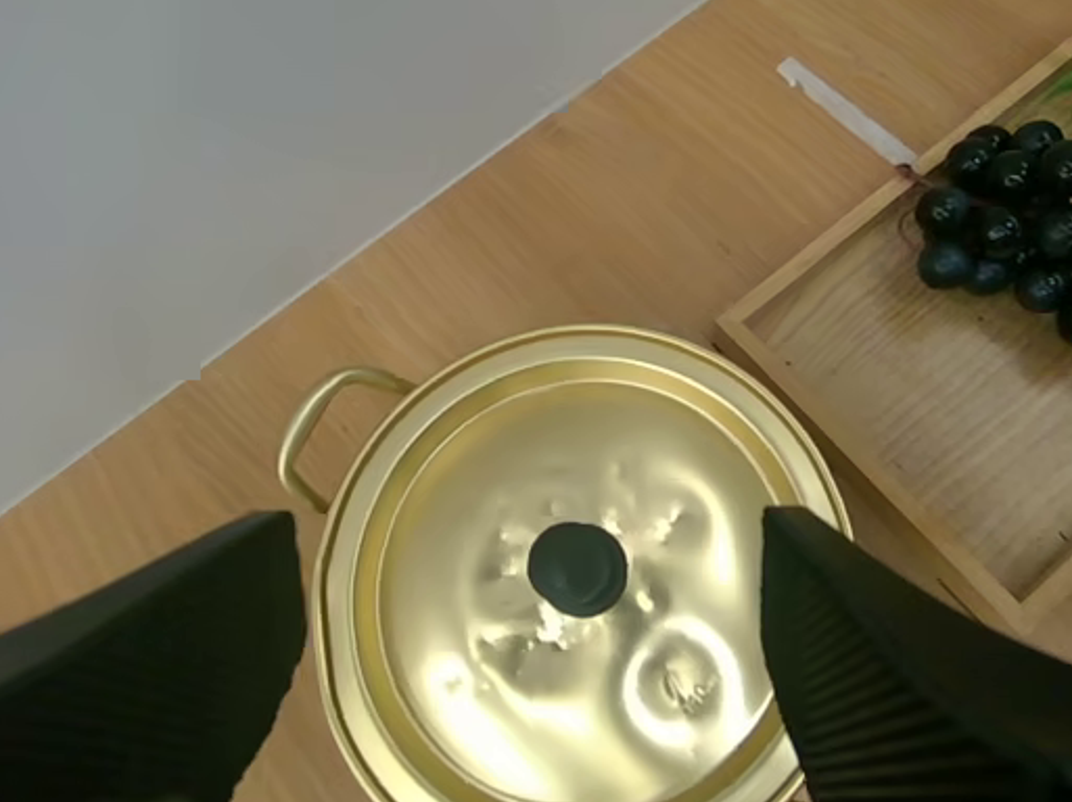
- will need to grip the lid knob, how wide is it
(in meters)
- About 0.030 m.
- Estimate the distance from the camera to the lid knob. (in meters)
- About 0.230 m.
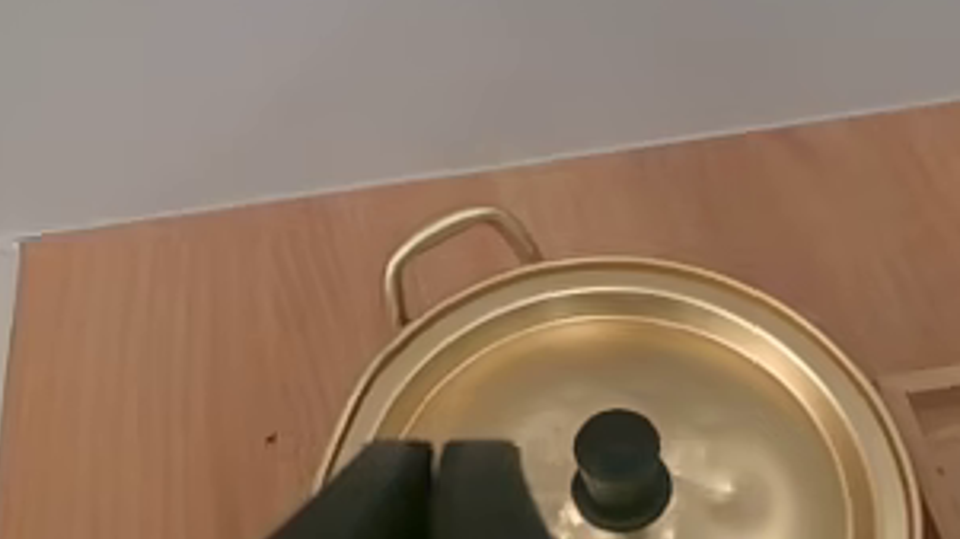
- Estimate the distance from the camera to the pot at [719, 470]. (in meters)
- About 0.358 m.
